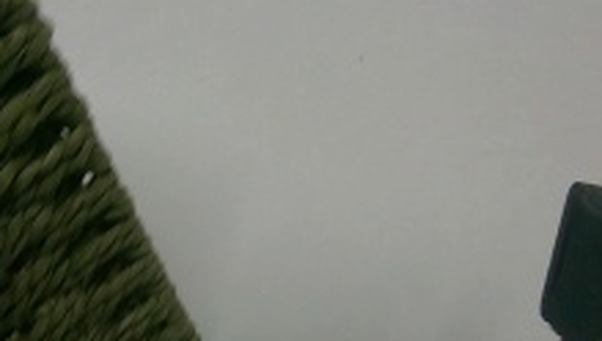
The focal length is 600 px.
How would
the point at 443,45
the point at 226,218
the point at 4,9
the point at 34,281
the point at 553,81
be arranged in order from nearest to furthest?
the point at 4,9
the point at 34,281
the point at 226,218
the point at 553,81
the point at 443,45

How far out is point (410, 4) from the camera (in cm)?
30.3

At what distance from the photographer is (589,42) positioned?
0.255 meters

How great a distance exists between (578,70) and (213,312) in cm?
16.6

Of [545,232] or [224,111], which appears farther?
[224,111]

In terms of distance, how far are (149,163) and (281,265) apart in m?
0.082

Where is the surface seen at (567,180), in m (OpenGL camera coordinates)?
(0.083, -0.004, -0.200)

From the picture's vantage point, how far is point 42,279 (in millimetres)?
110

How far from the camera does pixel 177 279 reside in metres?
0.191

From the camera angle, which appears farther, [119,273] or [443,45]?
[443,45]

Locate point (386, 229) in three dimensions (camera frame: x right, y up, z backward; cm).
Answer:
(2.7, -1.9, -19.5)

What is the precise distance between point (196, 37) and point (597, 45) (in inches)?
7.18

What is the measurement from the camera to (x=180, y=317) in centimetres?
14.7

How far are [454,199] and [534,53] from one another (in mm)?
89

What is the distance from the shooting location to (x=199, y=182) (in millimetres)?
226

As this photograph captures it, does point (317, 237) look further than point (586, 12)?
No

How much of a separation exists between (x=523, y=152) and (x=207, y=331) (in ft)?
0.399

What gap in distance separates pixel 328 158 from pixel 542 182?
7.2cm

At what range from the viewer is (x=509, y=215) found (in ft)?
0.631

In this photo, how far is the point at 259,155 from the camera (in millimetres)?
233

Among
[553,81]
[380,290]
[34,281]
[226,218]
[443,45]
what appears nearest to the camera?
[34,281]

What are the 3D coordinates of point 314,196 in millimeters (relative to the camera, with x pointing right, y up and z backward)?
(4, -9, -211)

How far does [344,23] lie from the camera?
300 millimetres
